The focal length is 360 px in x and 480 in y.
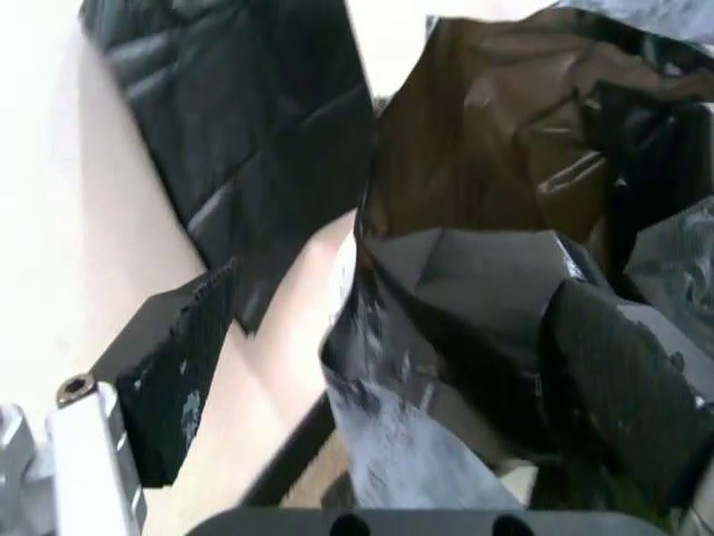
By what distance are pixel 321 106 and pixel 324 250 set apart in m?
0.152

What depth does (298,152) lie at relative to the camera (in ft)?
1.551

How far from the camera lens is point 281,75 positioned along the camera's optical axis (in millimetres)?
447

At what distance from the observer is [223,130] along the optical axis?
39.4 cm

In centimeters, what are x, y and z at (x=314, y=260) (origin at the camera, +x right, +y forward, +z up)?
(-5.9, 52.7, 1.0)

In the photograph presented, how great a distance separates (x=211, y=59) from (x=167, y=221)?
139 mm

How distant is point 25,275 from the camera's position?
0.314 metres

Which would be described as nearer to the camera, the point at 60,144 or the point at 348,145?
the point at 60,144

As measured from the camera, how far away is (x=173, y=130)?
1.124 feet

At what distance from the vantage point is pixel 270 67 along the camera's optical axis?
1.440 ft

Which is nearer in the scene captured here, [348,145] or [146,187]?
[146,187]

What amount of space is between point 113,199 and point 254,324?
17.0 centimetres

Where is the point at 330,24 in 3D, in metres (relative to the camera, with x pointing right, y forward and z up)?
(-0.030, 0.443, 0.227)

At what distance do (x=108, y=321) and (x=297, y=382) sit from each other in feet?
0.835

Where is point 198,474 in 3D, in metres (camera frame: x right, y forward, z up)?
(-0.188, 0.429, -0.183)

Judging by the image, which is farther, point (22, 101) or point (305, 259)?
point (305, 259)

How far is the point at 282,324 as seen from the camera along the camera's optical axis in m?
0.503

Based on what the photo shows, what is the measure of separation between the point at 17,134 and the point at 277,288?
10.27 inches

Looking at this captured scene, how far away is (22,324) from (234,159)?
22.2cm

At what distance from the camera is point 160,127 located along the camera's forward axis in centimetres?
33.0

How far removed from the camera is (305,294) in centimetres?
52.3
